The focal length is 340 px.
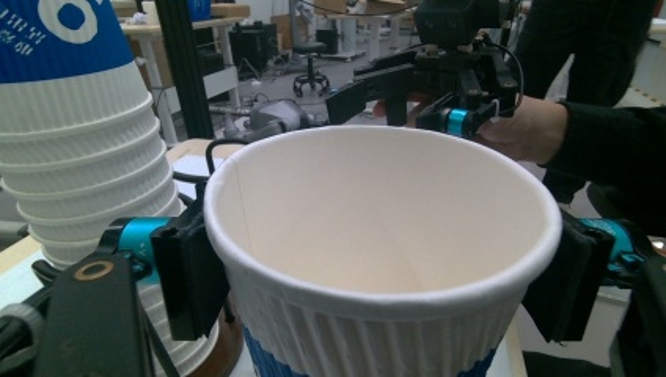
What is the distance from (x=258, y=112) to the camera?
2103 millimetres

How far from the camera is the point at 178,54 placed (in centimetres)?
124.5

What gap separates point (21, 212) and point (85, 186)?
1.70 inches

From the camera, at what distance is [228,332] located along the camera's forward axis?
0.284 m

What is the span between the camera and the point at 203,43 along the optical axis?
9.156 feet

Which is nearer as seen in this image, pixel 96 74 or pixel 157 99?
pixel 96 74

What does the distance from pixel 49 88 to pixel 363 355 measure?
0.169 m

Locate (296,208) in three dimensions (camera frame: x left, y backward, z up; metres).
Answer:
(0.011, -0.097, -0.006)

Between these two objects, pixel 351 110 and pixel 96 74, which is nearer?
pixel 96 74

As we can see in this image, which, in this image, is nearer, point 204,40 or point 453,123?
point 453,123

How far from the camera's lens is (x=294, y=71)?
421.2 centimetres

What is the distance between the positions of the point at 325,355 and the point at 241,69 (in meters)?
4.227

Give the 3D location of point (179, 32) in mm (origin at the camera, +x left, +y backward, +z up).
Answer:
(545, -1204, 555)

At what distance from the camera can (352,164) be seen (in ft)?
0.327

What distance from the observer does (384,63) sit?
0.900 ft

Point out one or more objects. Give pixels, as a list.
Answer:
- single cup (385, 236)

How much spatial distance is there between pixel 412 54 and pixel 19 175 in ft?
0.854

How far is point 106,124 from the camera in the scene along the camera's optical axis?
16.0 cm
